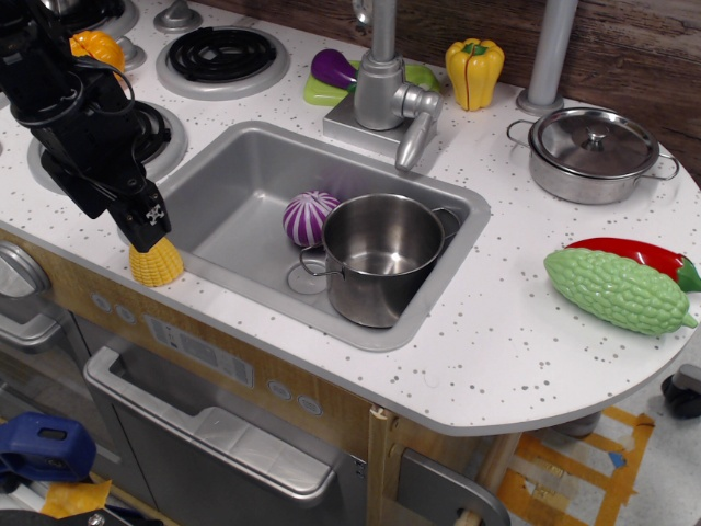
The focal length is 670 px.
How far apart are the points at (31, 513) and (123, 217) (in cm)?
17.9
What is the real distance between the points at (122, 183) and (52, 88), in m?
0.061
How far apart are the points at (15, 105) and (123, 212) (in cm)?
7.7
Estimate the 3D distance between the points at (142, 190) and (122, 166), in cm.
2.4
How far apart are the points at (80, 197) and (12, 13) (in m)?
0.154
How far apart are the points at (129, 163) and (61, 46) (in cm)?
7.3
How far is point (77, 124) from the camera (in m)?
0.362
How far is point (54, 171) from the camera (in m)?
0.413
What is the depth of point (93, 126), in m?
0.371
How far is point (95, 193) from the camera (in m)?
0.444
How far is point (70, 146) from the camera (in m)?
0.365
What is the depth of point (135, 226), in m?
0.395
